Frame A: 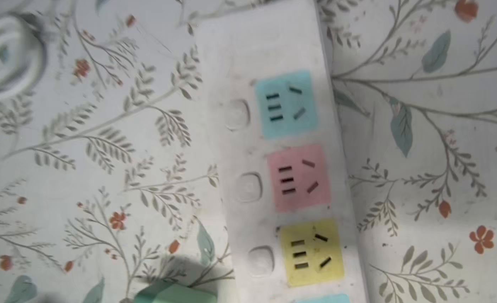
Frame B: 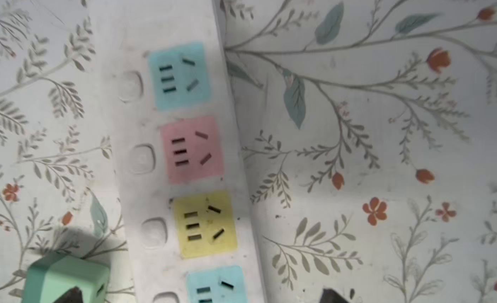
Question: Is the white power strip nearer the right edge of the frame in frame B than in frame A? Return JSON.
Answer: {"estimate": "no"}

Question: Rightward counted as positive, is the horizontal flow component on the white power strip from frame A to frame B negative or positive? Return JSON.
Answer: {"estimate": "negative"}

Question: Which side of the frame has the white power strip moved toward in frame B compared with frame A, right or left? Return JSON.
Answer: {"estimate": "left"}

